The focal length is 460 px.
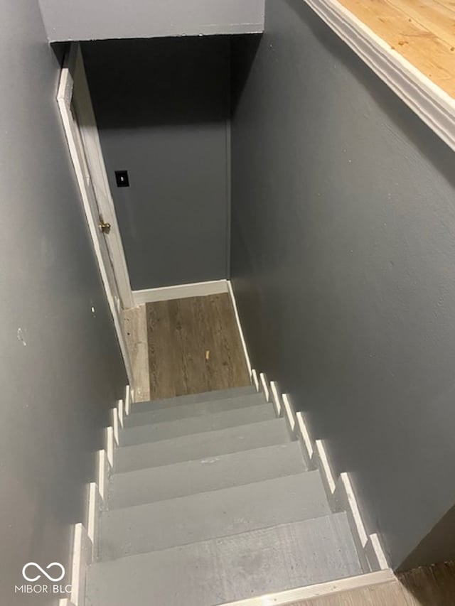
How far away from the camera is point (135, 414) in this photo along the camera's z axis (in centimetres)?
267

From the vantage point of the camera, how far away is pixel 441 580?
1209 mm

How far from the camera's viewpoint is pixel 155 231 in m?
3.29

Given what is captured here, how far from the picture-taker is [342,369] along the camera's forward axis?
1374 mm

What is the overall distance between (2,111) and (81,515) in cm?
123

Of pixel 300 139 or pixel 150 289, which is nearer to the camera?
pixel 300 139

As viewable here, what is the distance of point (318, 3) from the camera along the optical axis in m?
1.17

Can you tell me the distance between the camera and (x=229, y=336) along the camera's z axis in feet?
11.5

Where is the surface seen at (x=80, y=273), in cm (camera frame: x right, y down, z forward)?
(-58, -12, 184)

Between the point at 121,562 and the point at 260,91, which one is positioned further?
the point at 260,91

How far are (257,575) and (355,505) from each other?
364 mm

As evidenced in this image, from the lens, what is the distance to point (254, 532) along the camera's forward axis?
1.47 meters

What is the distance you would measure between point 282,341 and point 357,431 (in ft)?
2.82

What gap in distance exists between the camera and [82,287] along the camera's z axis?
183cm

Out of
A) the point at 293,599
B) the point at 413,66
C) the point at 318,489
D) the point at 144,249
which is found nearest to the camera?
the point at 413,66

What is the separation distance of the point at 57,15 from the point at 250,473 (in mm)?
1875

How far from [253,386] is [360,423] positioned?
5.77 feet

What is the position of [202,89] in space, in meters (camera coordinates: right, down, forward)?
(-0.14, -1.22, 2.65)

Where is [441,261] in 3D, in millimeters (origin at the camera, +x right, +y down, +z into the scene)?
(358, -70, 775)

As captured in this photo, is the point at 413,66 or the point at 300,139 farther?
the point at 300,139

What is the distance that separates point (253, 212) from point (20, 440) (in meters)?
1.72

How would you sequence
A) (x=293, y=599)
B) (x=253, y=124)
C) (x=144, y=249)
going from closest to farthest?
(x=293, y=599) < (x=253, y=124) < (x=144, y=249)

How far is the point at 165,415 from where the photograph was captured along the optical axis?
2.60m
